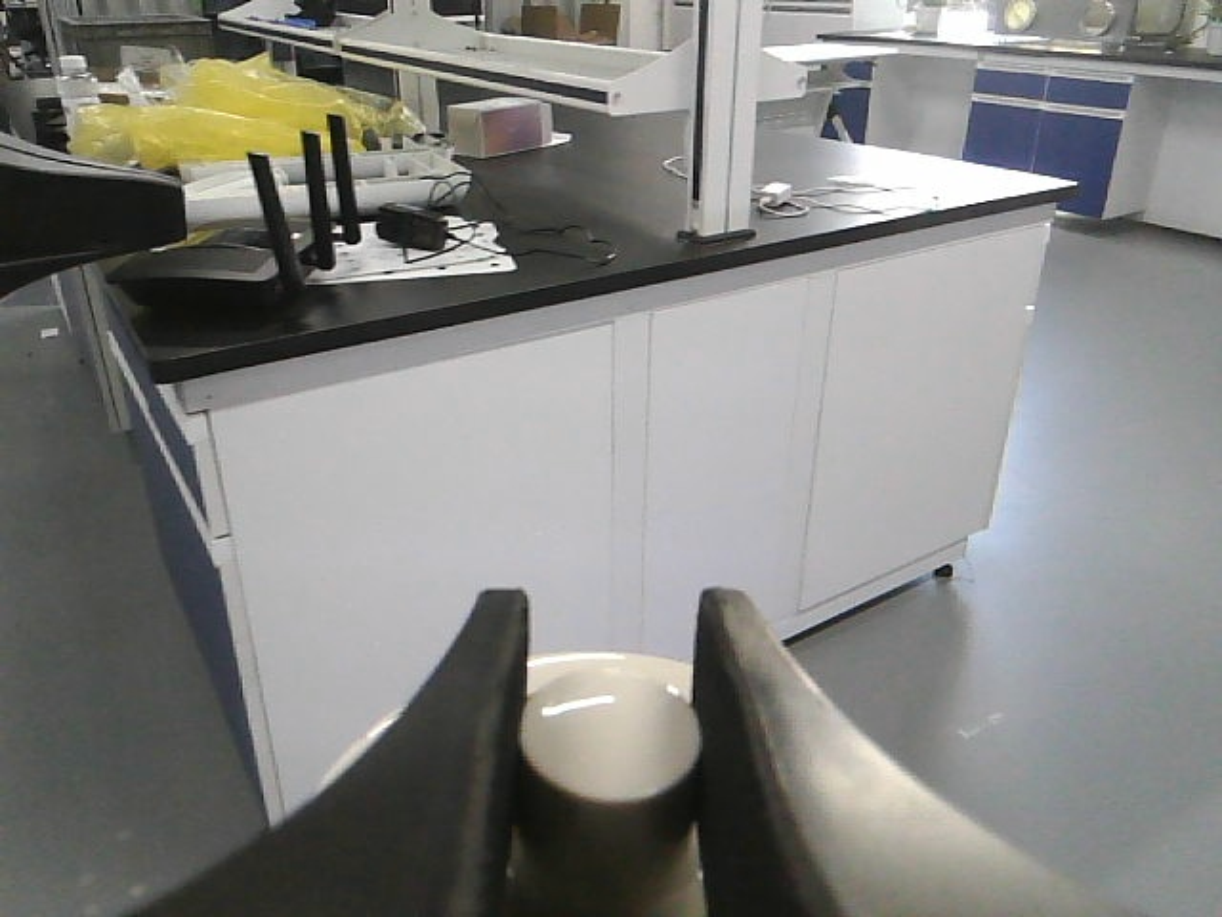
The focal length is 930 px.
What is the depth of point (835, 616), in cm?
176.5
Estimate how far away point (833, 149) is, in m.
1.944
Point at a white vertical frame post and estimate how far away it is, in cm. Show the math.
Position in the image: (718, 125)
Edges: (691, 118), (756, 121)
Apparent size = √((756 - 691)² + (121 - 118)²) = 65 px
True size ≈ 9.1 cm
Distance = focal length · true size / apparent size = 930 · 9.1 / 65 = 130.2 cm
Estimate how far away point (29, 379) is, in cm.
296.8
